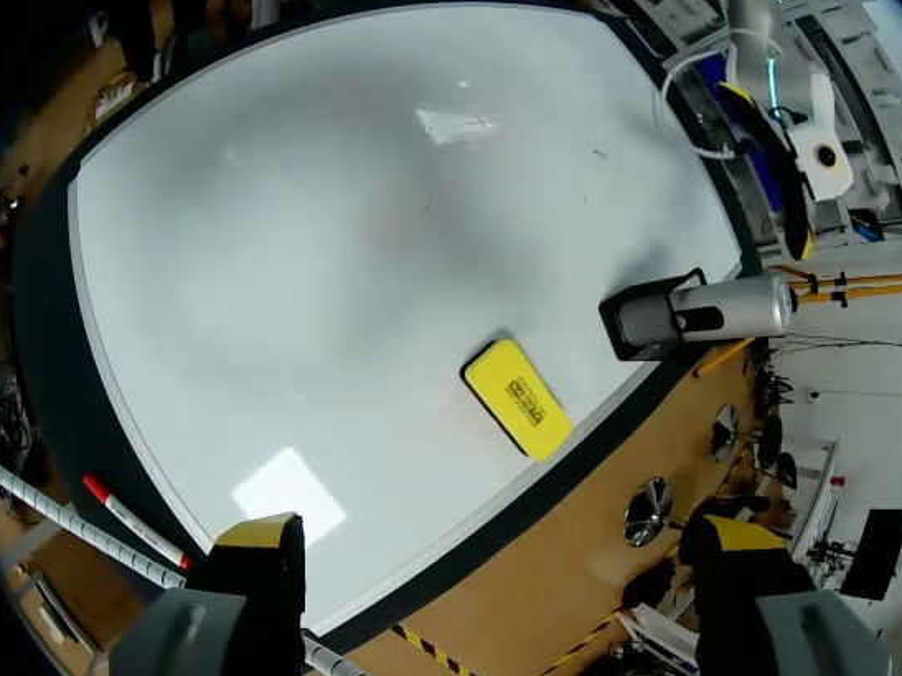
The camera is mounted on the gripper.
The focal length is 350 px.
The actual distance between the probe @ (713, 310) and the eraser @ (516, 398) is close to 0.18 m.
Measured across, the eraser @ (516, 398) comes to 0.05 m.
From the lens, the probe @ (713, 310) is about 0.24 m away.
